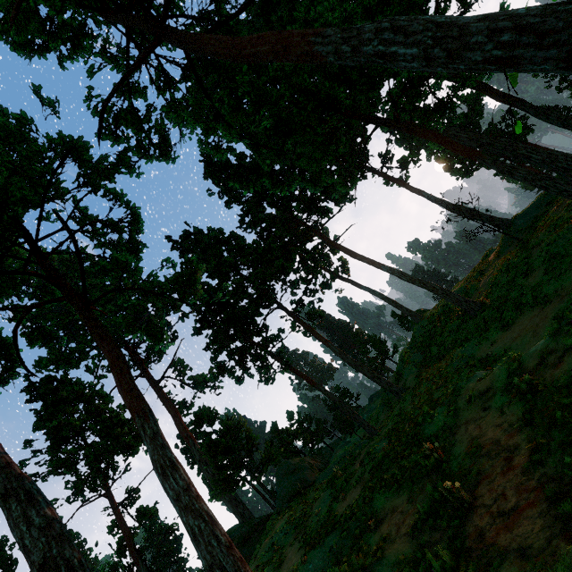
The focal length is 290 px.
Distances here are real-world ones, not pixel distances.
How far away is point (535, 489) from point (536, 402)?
9.87ft

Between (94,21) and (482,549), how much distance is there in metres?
25.0

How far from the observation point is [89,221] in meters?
14.5

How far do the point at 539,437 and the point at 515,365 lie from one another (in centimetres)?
399

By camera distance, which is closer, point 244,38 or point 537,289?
point 244,38

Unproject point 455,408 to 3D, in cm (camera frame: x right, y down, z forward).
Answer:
(723, 525, 1221)

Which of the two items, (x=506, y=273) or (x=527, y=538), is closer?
(x=527, y=538)

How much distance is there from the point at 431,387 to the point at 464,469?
10.9m

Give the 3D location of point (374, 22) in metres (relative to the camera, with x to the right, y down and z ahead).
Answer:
(1.52, -4.51, 4.90)

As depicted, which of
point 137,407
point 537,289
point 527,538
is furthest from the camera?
point 537,289

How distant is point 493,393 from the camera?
1060 centimetres

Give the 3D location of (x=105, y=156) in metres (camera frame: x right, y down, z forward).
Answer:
(-8.39, -5.99, 13.27)

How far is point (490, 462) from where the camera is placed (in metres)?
7.89

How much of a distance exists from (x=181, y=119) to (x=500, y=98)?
1690cm

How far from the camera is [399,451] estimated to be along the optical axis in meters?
13.5

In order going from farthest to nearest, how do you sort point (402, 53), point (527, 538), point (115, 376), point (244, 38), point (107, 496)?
point (107, 496)
point (115, 376)
point (244, 38)
point (527, 538)
point (402, 53)

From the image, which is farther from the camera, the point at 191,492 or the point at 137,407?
the point at 137,407

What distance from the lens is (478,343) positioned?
18594 mm

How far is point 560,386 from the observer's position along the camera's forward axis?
744cm

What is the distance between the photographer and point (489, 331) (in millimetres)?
18000

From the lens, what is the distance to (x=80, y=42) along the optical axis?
14.6 metres

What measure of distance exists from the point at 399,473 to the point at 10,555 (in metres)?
91.8

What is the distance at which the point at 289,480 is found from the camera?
26078 mm
